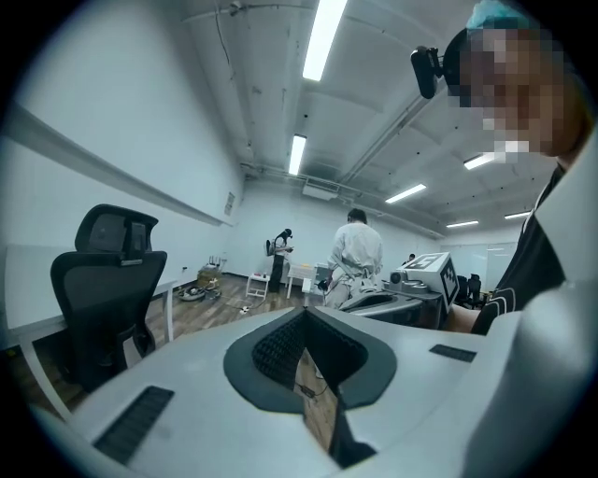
Determine whether the spot at (234, 296) is positioned at a distance of less than 4 ft from the camera. True or false? Answer: False.
I need to know which of the spot at (257, 293) and the spot at (312, 263) is farther from the camera. Answer: spot at (312, 263)
Taking depth into account, what's the distance between the spot at (312, 263) and the spot at (346, 177) (feet)? Number only. Answer: 8.6
Please tell me whether the spot at (405, 192) or the spot at (400, 147) is farther from the camera. Answer: spot at (405, 192)
depth from camera for the spot at (215, 247)
Report lengths in feet. Number only. Answer: 10.4
Estimate depth: the spot at (346, 177). Report lengths in feet. Number only. Answer: 11.7
